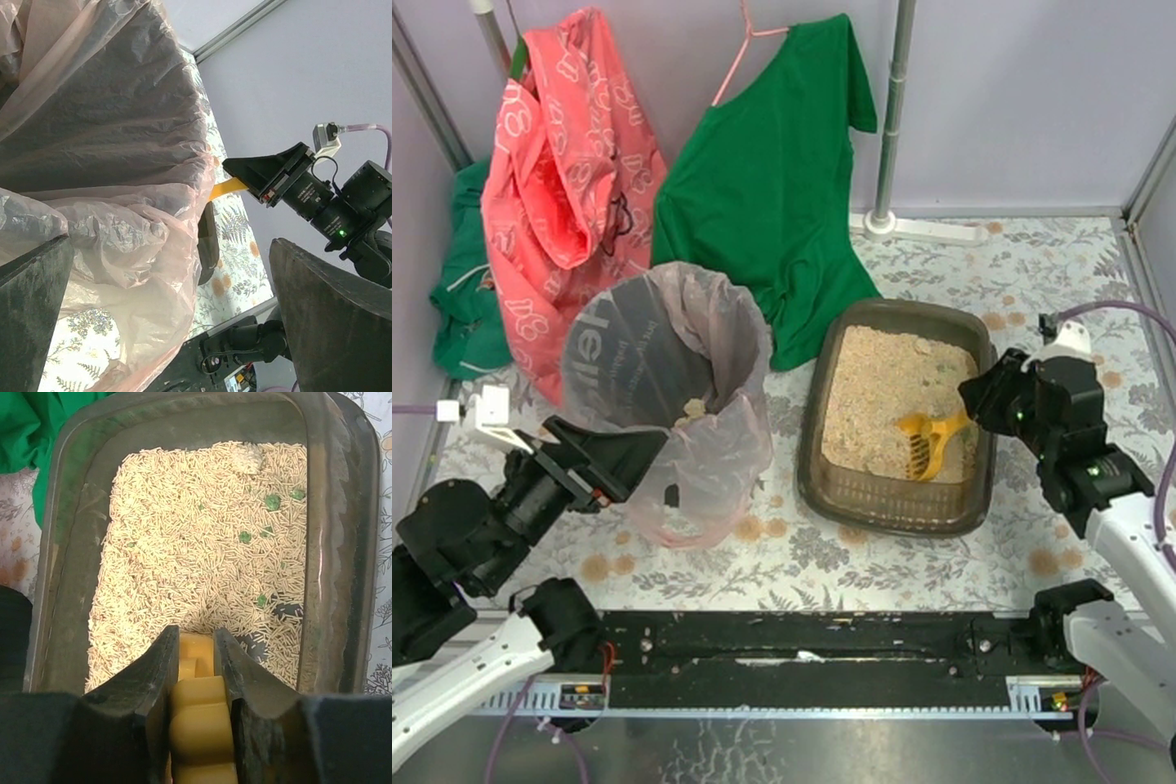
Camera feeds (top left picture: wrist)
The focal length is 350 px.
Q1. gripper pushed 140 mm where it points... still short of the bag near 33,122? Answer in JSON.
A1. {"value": true}

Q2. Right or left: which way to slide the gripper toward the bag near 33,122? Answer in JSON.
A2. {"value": "left"}

